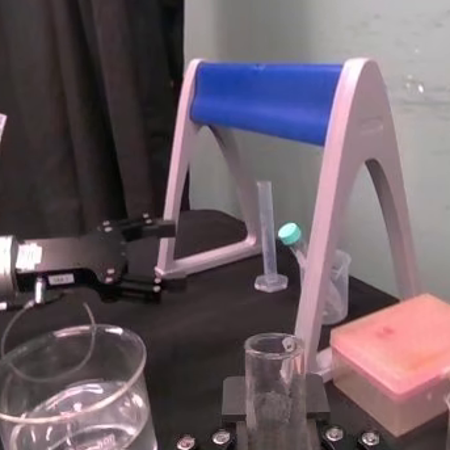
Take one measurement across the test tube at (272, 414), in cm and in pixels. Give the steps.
Physical size ≈ 1.7 cm
Edges: (247, 415), (305, 414)
Apparent size = √((305 - 247)² + (415 - 414)²) = 58 px
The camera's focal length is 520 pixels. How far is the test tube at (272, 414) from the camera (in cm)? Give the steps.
Depth = focal length · physical size / apparent size = 520 · 1.7 / 58 = 15.2 cm
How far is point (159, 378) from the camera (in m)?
0.49
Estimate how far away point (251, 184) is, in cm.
70.3
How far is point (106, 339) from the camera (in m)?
0.34
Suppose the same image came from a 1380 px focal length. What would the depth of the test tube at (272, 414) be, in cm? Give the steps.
Depth = focal length · physical size / apparent size = 1380 · 1.7 / 58 = 40.4 cm
